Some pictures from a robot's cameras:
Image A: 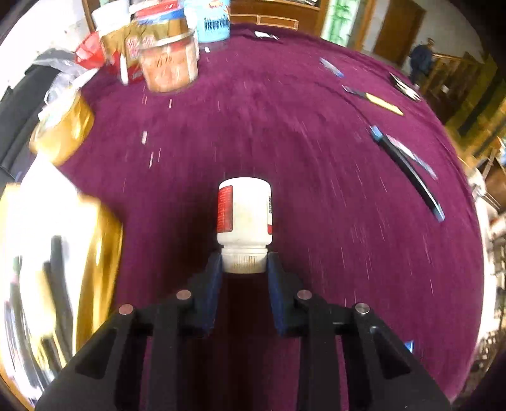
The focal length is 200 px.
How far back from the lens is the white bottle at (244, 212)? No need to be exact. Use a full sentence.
The white bottle at (244, 212) appears at a camera distance of 115mm.
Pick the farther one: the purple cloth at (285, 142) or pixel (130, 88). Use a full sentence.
When the purple cloth at (285, 142) and pixel (130, 88) are compared by camera distance, the farther is pixel (130, 88).
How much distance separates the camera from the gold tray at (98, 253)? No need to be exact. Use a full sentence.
The gold tray at (98, 253) lies at roughly 106mm from the camera.
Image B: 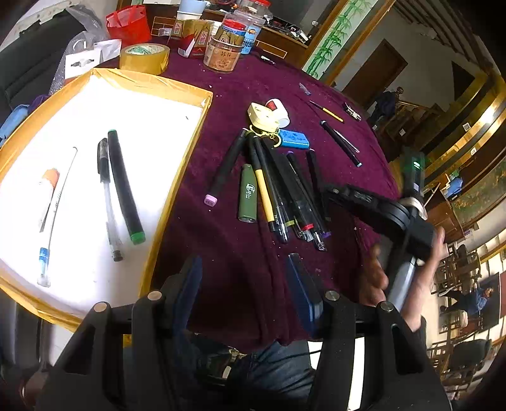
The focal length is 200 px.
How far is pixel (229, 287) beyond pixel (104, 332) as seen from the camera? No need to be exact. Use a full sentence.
Subtracting the depth of pixel (104, 332) from that of pixel (229, 287) gives 127mm.
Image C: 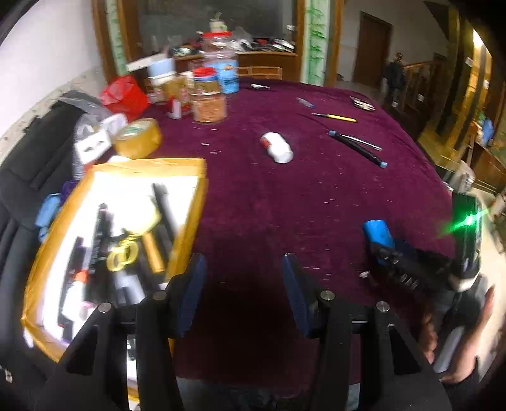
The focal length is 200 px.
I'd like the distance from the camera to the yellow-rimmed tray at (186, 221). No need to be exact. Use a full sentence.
Judging by eye, the yellow-rimmed tray at (186, 221) is 208mm from the camera.
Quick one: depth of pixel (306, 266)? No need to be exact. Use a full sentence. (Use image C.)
Seen from the camera, pixel (306, 266) lies at a depth of 216mm.
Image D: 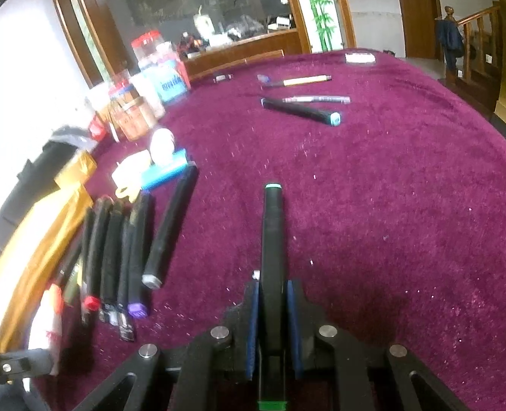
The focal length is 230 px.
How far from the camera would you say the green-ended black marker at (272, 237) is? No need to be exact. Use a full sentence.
Seen from the camera, the green-ended black marker at (272, 237) lies at a depth of 142mm.
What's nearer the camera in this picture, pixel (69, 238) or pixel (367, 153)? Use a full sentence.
Checking pixel (69, 238) against pixel (367, 153), the one with less depth is pixel (367, 153).
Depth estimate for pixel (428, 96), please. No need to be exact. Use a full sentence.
Seen from the camera, pixel (428, 96) lies at a depth of 263mm.
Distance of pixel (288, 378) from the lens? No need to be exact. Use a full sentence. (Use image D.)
Judging by eye, pixel (288, 378) is 88mm from the camera.
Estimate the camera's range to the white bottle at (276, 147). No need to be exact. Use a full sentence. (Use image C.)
Measured from the camera, the white bottle at (276, 147) is 323mm away.
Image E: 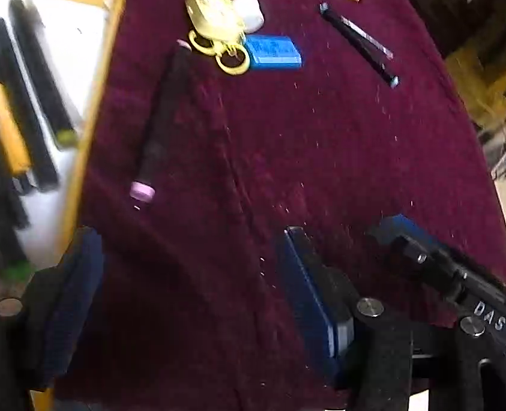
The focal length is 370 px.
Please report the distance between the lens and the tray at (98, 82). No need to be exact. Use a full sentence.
The camera's distance to the tray at (98, 82) comes out to 180mm.
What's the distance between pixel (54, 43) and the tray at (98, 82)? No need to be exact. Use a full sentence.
Going straight from pixel (54, 43) to the tray at (98, 82) covers 88mm.
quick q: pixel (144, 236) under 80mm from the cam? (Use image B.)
no
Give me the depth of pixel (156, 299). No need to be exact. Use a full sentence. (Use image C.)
The depth of pixel (156, 299) is 72mm.
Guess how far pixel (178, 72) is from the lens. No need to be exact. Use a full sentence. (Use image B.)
The z-distance from the camera to pixel (178, 72) is 327mm.
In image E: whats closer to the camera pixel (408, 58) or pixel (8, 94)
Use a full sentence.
In the depth comparison of pixel (408, 58) and pixel (8, 94), the closer one is pixel (8, 94).
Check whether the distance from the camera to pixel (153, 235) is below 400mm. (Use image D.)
yes
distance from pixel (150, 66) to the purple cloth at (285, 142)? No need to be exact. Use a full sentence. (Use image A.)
Between pixel (150, 66) and the purple cloth at (285, 142), the distance is 207mm.
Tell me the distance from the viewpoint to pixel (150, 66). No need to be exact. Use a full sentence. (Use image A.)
Judging by eye, pixel (150, 66) is 189mm from the camera.
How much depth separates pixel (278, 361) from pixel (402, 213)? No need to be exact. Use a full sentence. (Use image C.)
The difference in camera distance, pixel (402, 213) minus pixel (278, 361), is 109mm.
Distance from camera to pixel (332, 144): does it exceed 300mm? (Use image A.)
no
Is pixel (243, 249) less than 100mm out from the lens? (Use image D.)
no
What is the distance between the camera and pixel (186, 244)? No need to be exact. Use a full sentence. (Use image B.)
The camera's distance to pixel (186, 244) comes out to 178mm.
